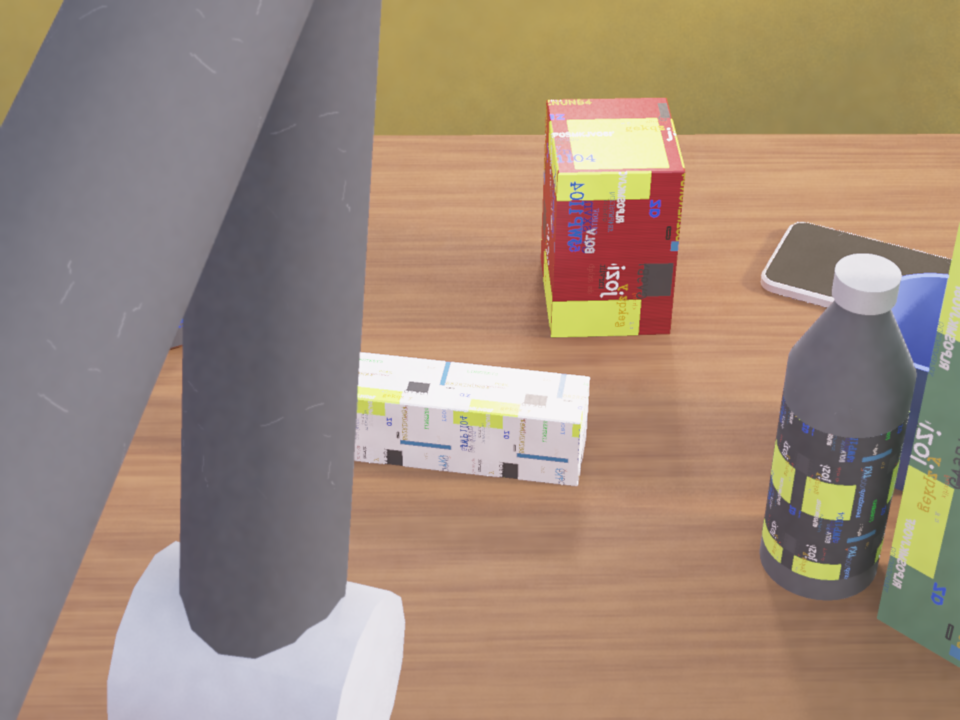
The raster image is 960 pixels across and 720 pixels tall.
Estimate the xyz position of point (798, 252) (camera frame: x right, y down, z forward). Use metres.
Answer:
(0.202, -0.068, 1.156)

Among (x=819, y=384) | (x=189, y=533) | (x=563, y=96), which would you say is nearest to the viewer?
(x=189, y=533)

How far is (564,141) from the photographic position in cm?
105.2

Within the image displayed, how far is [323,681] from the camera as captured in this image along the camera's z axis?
2.080 feet

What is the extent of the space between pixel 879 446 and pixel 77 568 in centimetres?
52.2

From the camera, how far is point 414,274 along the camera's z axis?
45.21 inches

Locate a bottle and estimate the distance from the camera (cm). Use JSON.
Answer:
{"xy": [839, 438], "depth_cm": 86.4}

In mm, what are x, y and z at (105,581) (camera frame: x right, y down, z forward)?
(-192, 114, 937)

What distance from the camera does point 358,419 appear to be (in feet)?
3.250

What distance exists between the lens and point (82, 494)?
0.423 metres

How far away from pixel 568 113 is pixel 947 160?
1.067 ft

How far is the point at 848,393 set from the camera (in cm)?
85.0

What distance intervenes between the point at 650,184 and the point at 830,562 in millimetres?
246

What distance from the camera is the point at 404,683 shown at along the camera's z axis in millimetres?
886

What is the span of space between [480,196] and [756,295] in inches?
7.98

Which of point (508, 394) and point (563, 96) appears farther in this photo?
point (563, 96)

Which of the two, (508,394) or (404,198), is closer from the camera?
(508,394)

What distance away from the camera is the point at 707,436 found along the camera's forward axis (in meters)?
1.030
